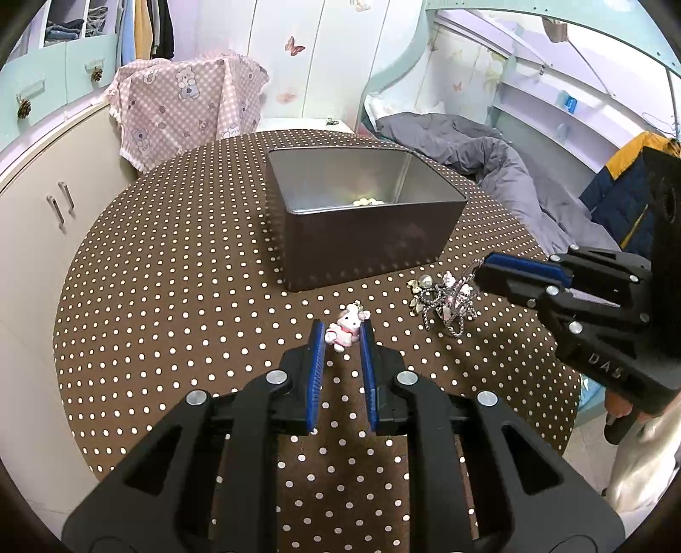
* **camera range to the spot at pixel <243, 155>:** 32.1 centimeters
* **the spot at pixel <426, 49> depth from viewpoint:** 126.9 centimeters
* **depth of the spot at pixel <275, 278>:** 18.8 centimeters
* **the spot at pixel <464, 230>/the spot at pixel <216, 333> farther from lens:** The spot at pixel <464, 230>
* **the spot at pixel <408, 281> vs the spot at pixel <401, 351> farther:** The spot at pixel <408, 281>
